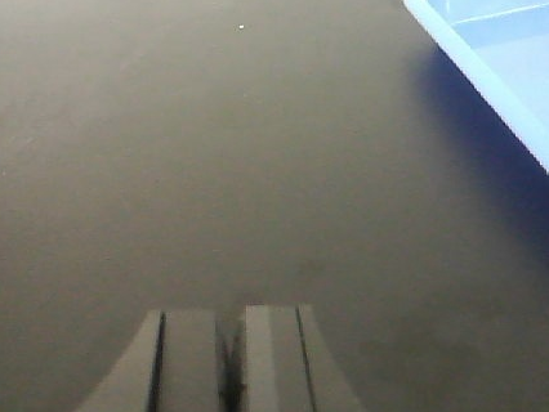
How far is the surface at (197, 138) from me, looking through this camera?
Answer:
39.7 cm
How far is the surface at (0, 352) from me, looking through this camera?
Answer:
28.1 cm
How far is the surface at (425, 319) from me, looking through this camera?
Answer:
26.5 cm
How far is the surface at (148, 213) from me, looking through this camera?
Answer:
34.6 cm
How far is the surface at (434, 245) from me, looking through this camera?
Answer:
29.7 cm
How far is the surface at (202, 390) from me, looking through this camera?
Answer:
9.0 cm
